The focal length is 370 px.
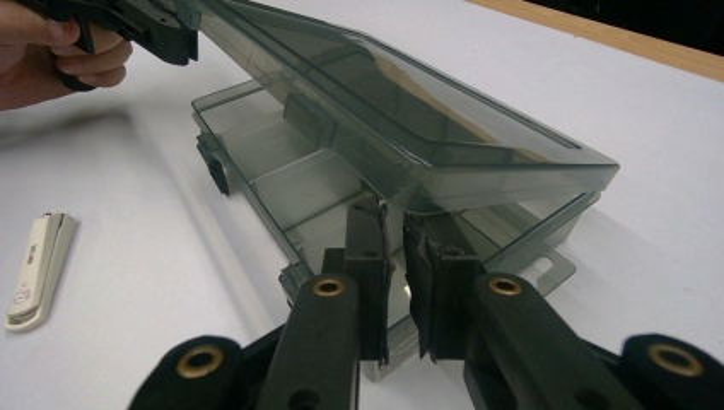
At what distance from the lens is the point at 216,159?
0.689 feet

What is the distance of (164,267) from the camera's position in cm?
19.5

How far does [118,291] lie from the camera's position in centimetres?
18.6

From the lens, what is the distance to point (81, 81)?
0.27 meters

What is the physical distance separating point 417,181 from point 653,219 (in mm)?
188

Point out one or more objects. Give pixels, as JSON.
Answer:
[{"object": "clear lid", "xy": [408, 110]}]

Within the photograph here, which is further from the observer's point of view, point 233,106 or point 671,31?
point 671,31

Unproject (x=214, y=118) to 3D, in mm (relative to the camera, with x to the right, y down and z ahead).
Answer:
(-97, -57, 244)

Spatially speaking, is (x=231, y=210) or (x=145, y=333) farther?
(x=231, y=210)

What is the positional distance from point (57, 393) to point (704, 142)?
377 millimetres

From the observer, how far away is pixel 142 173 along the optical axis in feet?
0.83

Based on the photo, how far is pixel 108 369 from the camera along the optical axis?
0.16 meters

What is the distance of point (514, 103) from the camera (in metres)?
0.28

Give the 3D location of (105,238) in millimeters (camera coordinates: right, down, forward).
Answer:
(-147, 19, 212)

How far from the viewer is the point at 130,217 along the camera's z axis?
0.22 meters

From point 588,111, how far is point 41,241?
13.92 inches

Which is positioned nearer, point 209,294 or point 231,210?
point 209,294

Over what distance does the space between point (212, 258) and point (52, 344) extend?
77mm
